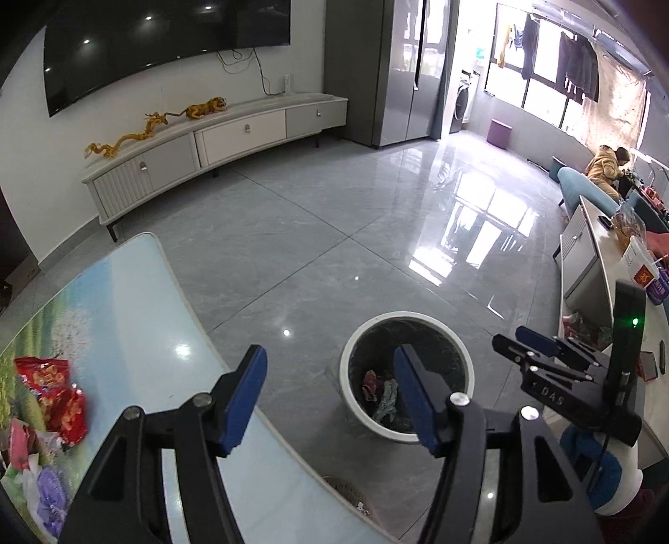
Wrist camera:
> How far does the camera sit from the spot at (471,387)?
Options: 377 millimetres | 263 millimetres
377 millimetres
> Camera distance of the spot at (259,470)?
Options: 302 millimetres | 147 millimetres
147 millimetres
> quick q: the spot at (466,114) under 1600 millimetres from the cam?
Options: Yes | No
No
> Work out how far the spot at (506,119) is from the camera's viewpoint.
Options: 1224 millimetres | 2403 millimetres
2403 millimetres
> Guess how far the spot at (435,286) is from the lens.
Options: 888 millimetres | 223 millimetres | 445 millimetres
888 millimetres
